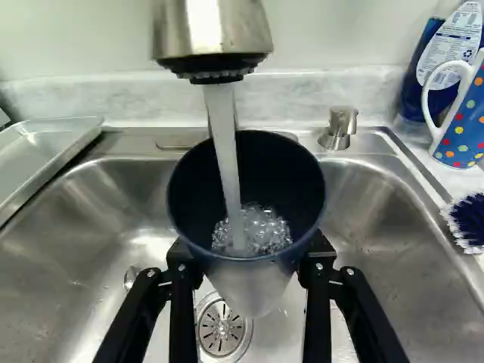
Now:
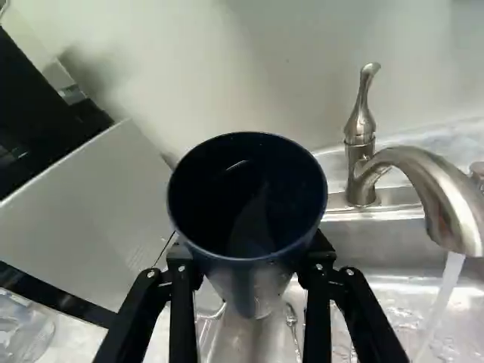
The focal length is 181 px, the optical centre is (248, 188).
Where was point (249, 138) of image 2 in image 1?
moved
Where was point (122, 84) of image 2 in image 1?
out of view
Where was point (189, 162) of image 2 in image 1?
moved
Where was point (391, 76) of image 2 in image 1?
out of view
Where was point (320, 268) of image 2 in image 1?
on the gripper
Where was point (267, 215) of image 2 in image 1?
moved
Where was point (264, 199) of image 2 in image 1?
moved
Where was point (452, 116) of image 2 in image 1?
[329, 57]
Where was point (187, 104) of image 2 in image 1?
out of view
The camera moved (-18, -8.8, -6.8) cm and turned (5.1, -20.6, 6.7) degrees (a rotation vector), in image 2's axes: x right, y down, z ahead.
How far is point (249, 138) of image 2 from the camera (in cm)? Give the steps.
Same point in image 1: it moved, so can't triangulate
Depth by eye ≈ 12.3 cm
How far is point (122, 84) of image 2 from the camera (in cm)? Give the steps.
Same point in image 1: out of view, so can't triangulate
Depth by eye ≈ 45.7 cm
